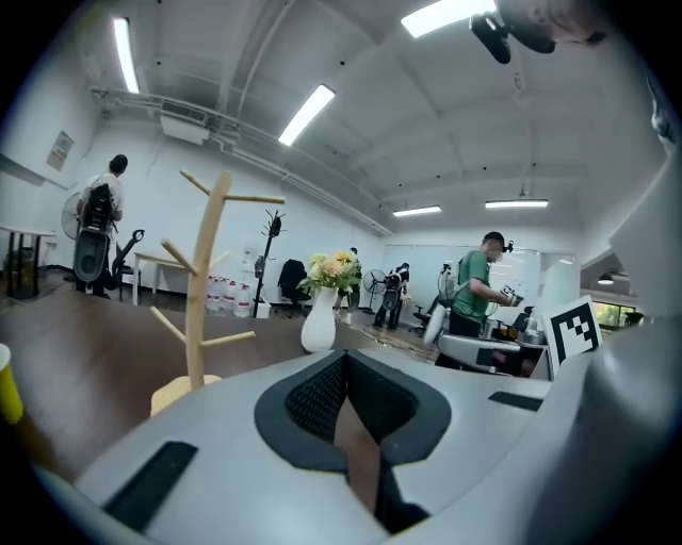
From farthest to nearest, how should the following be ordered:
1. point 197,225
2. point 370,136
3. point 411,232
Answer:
point 411,232 > point 370,136 > point 197,225

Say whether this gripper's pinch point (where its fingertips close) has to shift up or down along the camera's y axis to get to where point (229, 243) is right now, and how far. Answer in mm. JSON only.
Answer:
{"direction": "up", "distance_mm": 553}

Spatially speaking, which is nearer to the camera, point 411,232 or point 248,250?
point 248,250

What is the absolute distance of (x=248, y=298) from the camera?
2363 mm

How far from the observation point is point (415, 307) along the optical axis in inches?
155.59

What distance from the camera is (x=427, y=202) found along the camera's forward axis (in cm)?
407.6

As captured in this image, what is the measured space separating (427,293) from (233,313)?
429.7cm

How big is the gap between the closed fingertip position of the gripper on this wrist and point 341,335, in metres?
0.547

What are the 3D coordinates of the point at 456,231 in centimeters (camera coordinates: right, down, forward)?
(301.2, -102.3, 365.9)

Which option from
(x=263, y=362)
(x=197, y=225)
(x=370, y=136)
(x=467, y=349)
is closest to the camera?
(x=467, y=349)

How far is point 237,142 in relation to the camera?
200.5 centimetres

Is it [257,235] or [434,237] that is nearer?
[257,235]

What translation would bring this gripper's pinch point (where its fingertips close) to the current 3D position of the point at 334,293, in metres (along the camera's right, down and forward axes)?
(-0.031, 0.013, 0.349)

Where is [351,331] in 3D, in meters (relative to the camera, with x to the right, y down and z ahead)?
(0.040, 0.274, 0.689)

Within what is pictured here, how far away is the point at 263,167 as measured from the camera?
8.245ft

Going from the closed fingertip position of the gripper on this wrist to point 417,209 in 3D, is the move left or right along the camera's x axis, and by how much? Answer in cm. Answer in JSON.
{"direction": "right", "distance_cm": 167.0}

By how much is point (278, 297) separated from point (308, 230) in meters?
1.645

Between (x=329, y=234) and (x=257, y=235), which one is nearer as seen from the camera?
(x=257, y=235)

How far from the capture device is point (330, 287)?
1.465ft

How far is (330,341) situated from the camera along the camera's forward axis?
0.449 metres

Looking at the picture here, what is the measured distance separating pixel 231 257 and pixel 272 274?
85.7 cm

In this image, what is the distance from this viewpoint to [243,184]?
262.1 cm

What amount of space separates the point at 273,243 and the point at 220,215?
326.5cm

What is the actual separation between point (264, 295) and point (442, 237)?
4.587 m

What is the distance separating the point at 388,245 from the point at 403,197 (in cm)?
161.7

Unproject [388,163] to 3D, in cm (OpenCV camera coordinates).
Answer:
(103.3, -239.1, 313.3)

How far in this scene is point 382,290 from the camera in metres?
4.719
